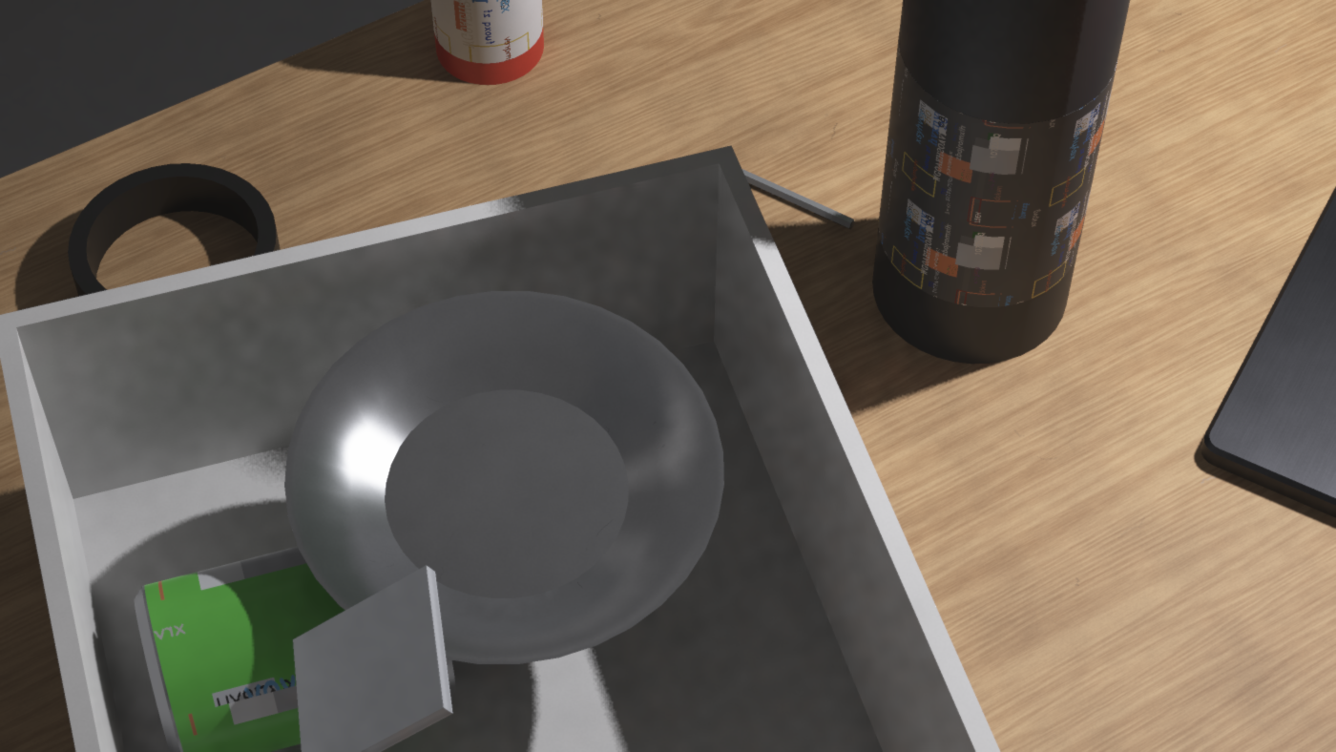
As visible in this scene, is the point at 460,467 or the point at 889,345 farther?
the point at 889,345

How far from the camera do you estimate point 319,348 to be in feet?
3.36

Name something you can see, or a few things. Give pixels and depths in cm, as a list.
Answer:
- plate (508, 471): 96.3 cm

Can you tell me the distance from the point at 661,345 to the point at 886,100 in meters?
0.27

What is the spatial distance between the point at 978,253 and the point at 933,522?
0.11 meters

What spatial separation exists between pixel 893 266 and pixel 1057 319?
0.08 metres

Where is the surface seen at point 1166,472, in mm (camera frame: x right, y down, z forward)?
(213, 41, 1065)

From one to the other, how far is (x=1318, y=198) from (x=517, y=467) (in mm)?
426

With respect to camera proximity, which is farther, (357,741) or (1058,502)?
(1058,502)

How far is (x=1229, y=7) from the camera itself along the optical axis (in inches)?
48.59

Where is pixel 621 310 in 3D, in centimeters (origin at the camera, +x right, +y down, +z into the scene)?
(-2.0, -2.8, 106.6)

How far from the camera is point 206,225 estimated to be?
1146 millimetres

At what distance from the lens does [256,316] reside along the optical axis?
1.00 m

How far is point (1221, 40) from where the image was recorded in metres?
1.22

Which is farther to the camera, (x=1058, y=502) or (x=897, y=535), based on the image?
(x=1058, y=502)

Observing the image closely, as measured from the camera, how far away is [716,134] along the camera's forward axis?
1.18 m

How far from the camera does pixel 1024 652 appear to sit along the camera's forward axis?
3.317ft

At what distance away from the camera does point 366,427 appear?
3.169 ft
